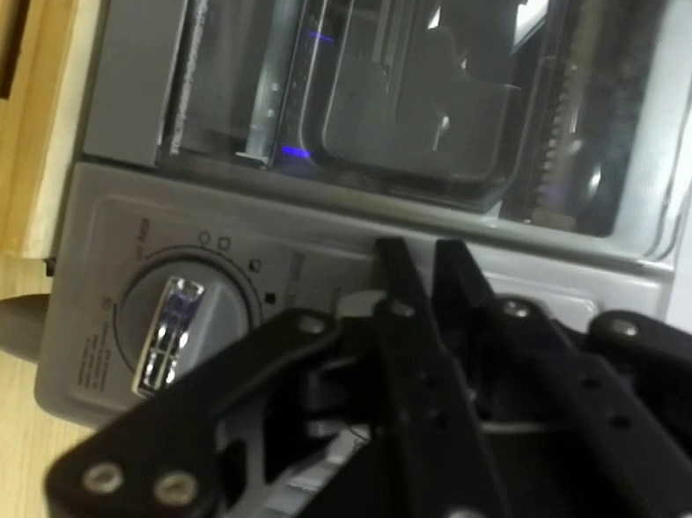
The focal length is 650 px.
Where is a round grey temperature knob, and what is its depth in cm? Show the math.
Pixel: (182, 318)
Opposite edges: (120, 351), (231, 278)
Span in the image = √((231 - 120)² + (351 - 278)²) = 133 px
Real span ≈ 3.7 cm
Distance from the camera = focal length · real span / span in the image = 650 · 3.7 / 133 = 18.1 cm
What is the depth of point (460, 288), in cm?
14.4
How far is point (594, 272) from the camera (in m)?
0.181
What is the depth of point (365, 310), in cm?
16.0
